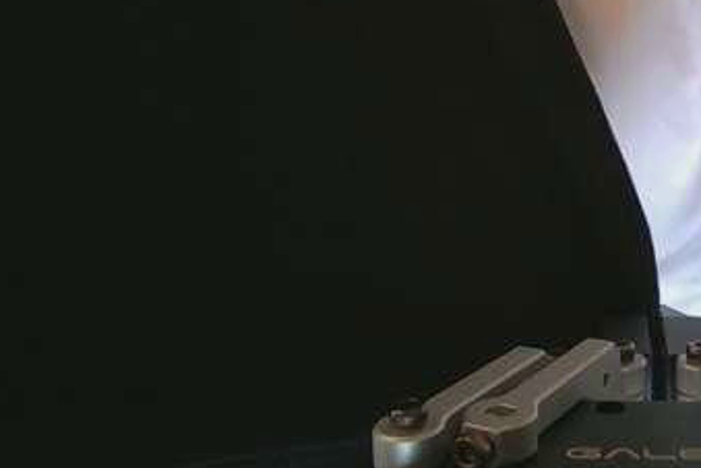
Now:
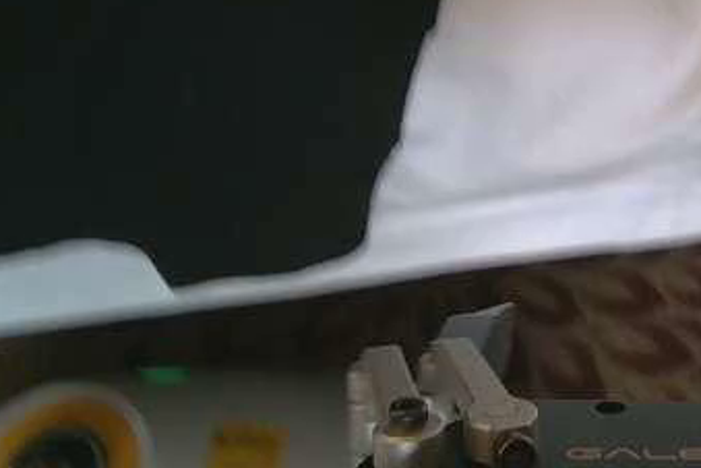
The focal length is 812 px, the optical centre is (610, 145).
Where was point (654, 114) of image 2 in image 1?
[668, 217]
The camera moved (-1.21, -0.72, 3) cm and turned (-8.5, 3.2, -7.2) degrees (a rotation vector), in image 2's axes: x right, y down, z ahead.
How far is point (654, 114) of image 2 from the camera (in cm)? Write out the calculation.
In image 1: (668, 217)
Lens distortion: small
Corrected for the turn = (668, 217) rotated by (8.5, -3.2, 7.2) degrees = (621, 100)
Disparity in x = 621 - 654 = -33 px
Pixels from centre = 621 - 610 = 11 px
Depth = (focal length · move right - pixels from centre · move ahead) / disparity = (812 · (-1.21) - 11 · 3) / (-33) = (-982.52 - 33) / (-33) = -1015.52 / (-33) = 30.8 cm
